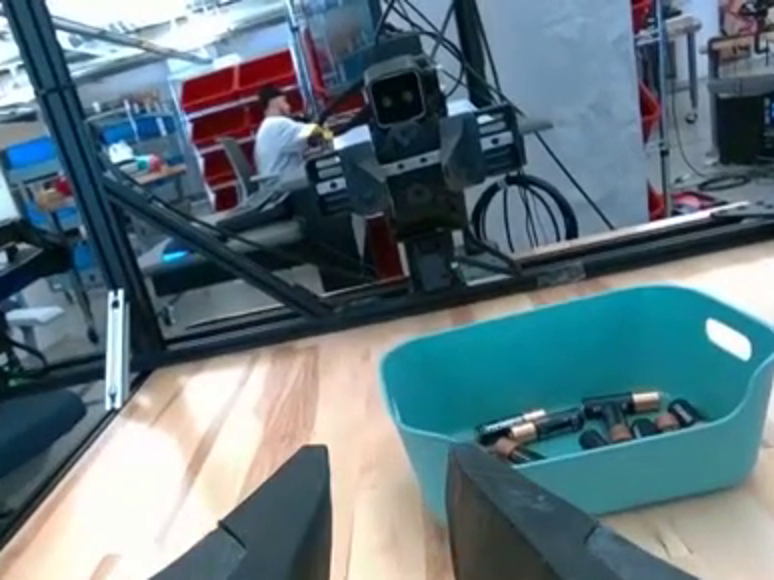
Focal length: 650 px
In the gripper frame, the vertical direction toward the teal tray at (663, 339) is down.
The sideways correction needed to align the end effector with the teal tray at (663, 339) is 21.1 cm right.
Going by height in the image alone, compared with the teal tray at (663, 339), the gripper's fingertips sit lower.
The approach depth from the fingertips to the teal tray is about 31.2 cm.
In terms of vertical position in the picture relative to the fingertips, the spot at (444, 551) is further down.
